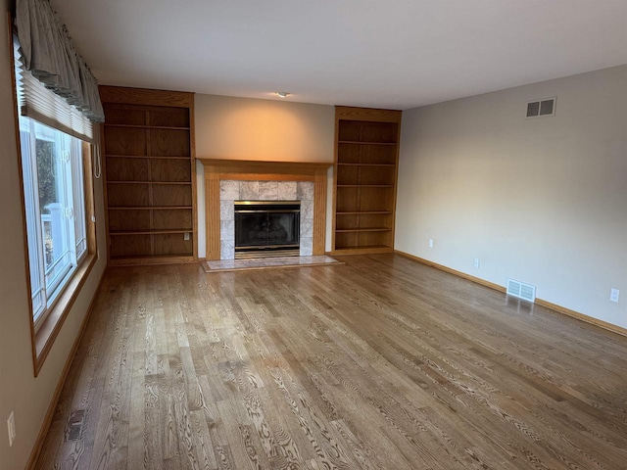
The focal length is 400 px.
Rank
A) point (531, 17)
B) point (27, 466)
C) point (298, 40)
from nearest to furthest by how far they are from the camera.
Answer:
point (27, 466) < point (531, 17) < point (298, 40)

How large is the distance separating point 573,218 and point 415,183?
2.71m

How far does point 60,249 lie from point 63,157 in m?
0.79

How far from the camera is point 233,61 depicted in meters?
3.81

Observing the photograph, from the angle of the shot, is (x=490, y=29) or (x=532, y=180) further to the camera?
(x=532, y=180)

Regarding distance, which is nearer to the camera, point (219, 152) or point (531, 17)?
point (531, 17)

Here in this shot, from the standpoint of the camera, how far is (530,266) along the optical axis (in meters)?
4.56

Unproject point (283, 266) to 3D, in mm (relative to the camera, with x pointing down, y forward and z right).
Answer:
(460, 5812, -431)

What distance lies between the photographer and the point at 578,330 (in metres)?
3.73

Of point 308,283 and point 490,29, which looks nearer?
point 490,29

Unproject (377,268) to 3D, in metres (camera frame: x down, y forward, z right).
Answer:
(0.50, 5.91, 0.94)

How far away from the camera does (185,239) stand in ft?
20.1

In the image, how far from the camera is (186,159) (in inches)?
228

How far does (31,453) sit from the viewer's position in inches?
73.0

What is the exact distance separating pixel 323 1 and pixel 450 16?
83 cm

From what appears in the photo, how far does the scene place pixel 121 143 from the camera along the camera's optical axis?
5633mm

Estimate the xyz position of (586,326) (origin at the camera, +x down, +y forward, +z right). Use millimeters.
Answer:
(875, 3846, 2606)

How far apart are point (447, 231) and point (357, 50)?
3.29m

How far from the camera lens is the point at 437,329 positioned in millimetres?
3646

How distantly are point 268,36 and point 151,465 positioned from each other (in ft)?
9.43

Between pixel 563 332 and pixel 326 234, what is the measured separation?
378cm

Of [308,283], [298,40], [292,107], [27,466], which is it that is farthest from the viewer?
[292,107]

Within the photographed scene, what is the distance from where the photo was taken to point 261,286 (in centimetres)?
484
